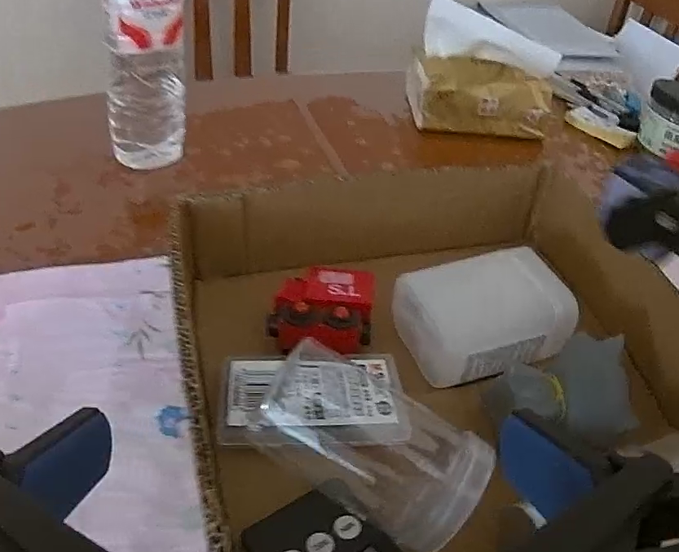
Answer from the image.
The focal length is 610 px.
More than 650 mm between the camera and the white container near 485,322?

no

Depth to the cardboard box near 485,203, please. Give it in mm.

Its depth is about 392 mm.

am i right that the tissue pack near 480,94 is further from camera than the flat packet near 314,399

yes

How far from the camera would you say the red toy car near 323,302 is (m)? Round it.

That's 0.31 m.

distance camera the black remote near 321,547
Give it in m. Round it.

About 0.23 m.

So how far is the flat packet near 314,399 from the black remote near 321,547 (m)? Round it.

They're about 0.07 m apart.

